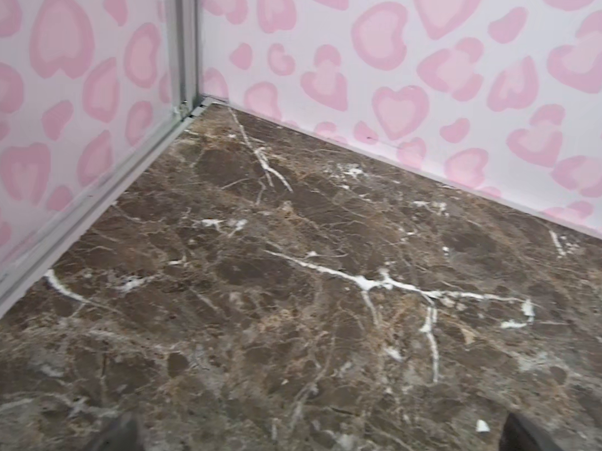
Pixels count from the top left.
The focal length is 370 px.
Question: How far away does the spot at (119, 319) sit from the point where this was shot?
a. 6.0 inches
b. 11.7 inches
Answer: b

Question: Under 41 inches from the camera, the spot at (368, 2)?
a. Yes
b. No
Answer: a

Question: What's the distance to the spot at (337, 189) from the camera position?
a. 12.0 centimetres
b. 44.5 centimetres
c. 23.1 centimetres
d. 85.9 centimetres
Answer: b

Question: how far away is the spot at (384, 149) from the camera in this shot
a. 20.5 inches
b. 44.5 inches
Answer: a

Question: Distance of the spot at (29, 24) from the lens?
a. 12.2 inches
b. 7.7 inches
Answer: a

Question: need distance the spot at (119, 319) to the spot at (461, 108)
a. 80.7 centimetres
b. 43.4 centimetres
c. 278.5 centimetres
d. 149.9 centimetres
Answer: b

